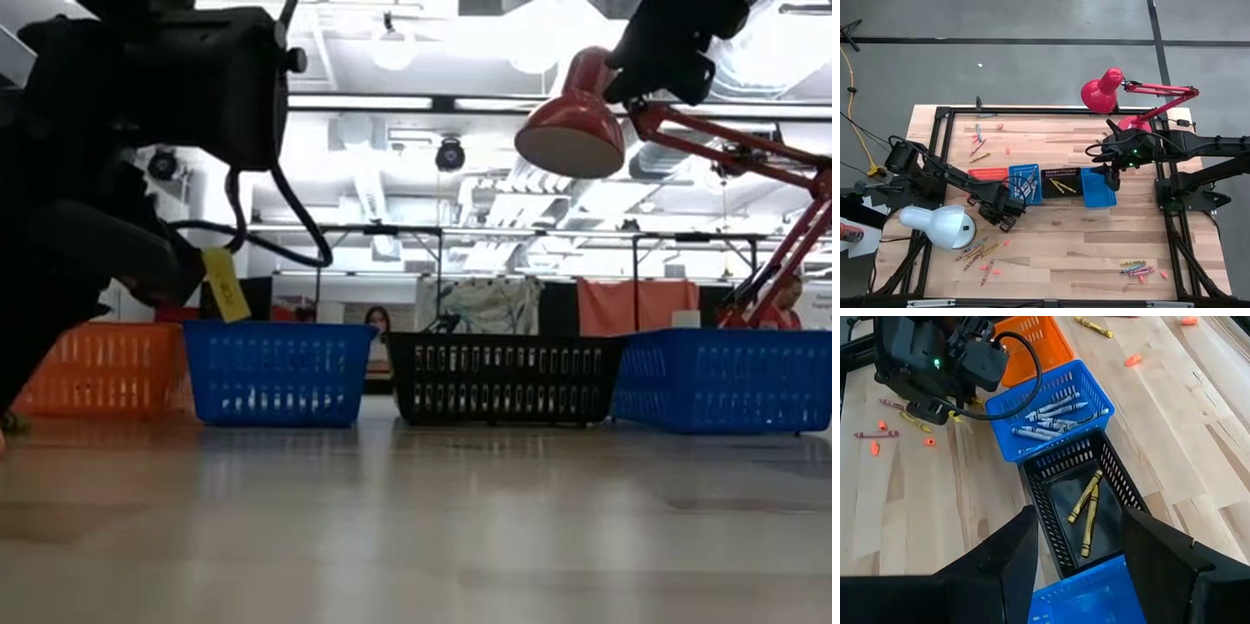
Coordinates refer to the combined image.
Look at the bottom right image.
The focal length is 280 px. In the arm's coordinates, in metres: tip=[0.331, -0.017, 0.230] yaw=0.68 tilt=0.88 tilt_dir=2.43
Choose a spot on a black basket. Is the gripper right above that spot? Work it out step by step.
Black basket: pixel (1121, 490)
Going straight down, the gripper lands at: (1110, 586)
Error right in the picture: about 0.024 m
Error up in the picture: about 0.106 m
Picture right, in the arm's axes = (cos(yaw), sin(yaw)) = (cos(0.68), sin(0.68)) = (0.778, 0.629)
Picture up, in the arm's axes = (-sin(yaw), cos(yaw)) = (-0.629, 0.778)
Move = error right * picture right + error up * picture up = 0.024 * (0.778, 0.629) + 0.106 * (-0.629, 0.778) = (-0.048, 0.098) m
Goal = tip + move = (0.331, -0.017) + (-0.048, 0.098) = (0.283, 0.081) m
Length of the move = sqrt((-0.048)^2 + 0.098^2) = 0.109 m
Lined up (within 0.02 m)? 0.109 >= 0.02, so no
